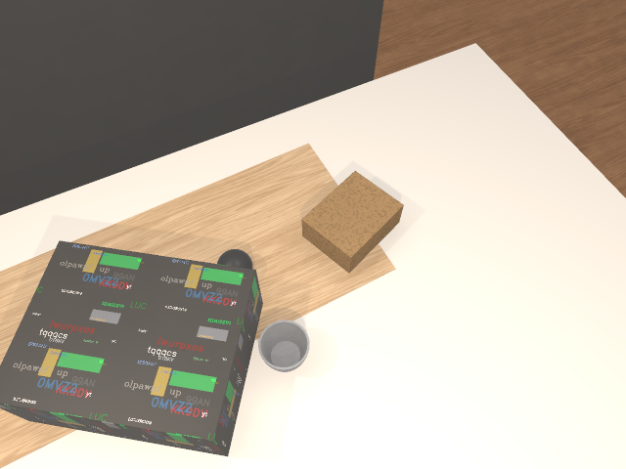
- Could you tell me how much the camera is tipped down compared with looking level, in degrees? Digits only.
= 59
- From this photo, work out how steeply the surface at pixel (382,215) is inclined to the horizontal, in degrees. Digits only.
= 1
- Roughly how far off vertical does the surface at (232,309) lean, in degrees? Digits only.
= 90
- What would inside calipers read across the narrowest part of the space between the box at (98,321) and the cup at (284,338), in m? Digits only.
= 0.012
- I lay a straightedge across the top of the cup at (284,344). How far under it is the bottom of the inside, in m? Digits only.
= 0.038
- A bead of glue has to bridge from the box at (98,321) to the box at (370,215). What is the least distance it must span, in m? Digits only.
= 0.099
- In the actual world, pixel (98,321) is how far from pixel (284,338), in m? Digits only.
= 0.196
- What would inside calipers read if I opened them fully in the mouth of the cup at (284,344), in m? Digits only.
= 0.049
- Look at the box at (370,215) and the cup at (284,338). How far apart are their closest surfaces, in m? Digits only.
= 0.101
